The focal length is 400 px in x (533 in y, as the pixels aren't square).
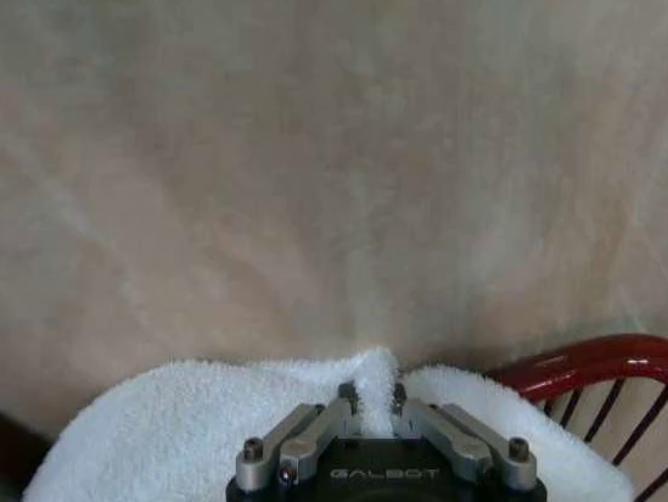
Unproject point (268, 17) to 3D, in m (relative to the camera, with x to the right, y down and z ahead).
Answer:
(-0.020, -0.055, 0.126)

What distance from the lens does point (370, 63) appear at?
0.452 feet

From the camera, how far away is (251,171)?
0.156 metres

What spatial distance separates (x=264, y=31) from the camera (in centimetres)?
12.8

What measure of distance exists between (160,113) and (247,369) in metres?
0.114

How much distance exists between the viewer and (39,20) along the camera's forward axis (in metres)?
0.121

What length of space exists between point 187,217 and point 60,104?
5.0 cm

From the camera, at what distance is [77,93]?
0.133 meters

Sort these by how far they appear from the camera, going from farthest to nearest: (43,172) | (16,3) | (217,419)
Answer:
(217,419) > (43,172) > (16,3)

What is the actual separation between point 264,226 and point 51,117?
78 millimetres

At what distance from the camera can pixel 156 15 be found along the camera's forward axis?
122mm

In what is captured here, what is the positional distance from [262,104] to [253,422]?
116mm

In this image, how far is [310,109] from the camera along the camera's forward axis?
144 millimetres

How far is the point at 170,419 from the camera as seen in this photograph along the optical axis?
0.635ft

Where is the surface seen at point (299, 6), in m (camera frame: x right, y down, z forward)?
(-0.010, -0.057, 0.125)

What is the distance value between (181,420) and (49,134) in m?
0.109

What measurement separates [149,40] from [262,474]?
109mm

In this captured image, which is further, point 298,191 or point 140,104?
point 298,191

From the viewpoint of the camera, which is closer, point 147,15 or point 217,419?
point 147,15

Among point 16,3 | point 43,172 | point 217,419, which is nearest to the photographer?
point 16,3

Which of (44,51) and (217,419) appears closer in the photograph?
(44,51)

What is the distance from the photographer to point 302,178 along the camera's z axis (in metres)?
0.160

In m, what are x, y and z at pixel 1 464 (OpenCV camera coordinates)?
(-0.191, 0.093, 0.233)
